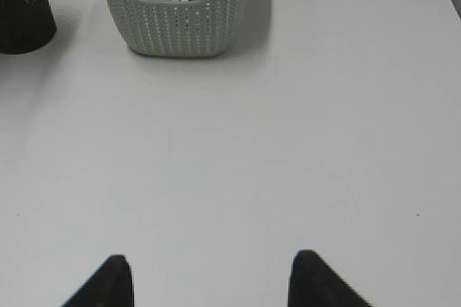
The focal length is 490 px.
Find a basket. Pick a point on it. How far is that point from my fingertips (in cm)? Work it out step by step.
Where the fingertips would meet: at (213, 291), depth: about 12.1 cm
Basket: at (159, 26), depth: about 48.8 cm
Forward = object depth - fingertip depth = 48.8 - 12.1 = 36.7 cm
Right of the fingertips: about -5.7 cm
Down from the fingertips: about -18.8 cm
Distance = sqrt(forward^2 + right^2 + down^2) = sqrt(36.7^2 + (-5.7)^2 + (-18.8)^2) = 41.6 cm
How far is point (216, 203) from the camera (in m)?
0.408
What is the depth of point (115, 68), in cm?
52.0
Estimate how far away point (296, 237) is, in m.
0.385
